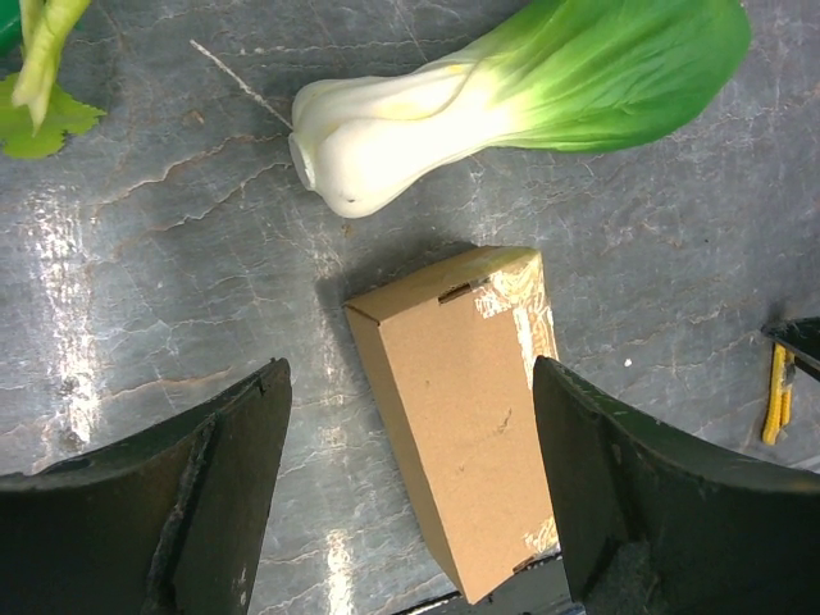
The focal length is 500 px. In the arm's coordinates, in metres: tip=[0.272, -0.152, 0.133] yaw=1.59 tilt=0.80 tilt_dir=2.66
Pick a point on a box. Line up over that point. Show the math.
Box: pixel (461, 410)
Where the gripper would land: (305, 307)
Error right in the picture ≈ 0.063 m
Error up in the picture ≈ -0.050 m
Picture right, in the arm's axes = (cos(yaw), sin(yaw)) = (cos(1.59), sin(1.59)) = (-0.019, 1.000)
Picture up, in the arm's axes = (-sin(yaw), cos(yaw)) = (-1.000, -0.019)
Move = error right · picture right + error up · picture up = 0.063 · (-0.019, 1.000) + (-0.050) · (-1.000, -0.019) = (0.049, 0.064) m
Goal = tip + move = (0.272, -0.152) + (0.049, 0.064) = (0.321, -0.088) m
Distance to move = √(0.049² + 0.064²) = 0.081 m
Already lined up (within 0.02 m)? 0.081 ≥ 0.02, so no
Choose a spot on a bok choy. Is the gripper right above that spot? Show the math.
Bok choy: pixel (513, 90)
Where the gripper would land: (305, 307)
Error right in the picture ≈ 0.080 m
Error up in the picture ≈ 0.100 m
Picture right, in the arm's axes = (cos(yaw), sin(yaw)) = (cos(1.59), sin(1.59)) = (-0.019, 1.000)
Picture up, in the arm's axes = (-sin(yaw), cos(yaw)) = (-1.000, -0.019)
Move = error right · picture right + error up · picture up = 0.080 · (-0.019, 1.000) + 0.100 · (-1.000, -0.019) = (-0.102, 0.078) m
Goal = tip + move = (0.272, -0.152) + (-0.102, 0.078) = (0.170, -0.074) m
Distance to move = √((-0.102)² + 0.078²) = 0.128 m
Lined up (within 0.02 m)? 0.128 ≥ 0.02, so no
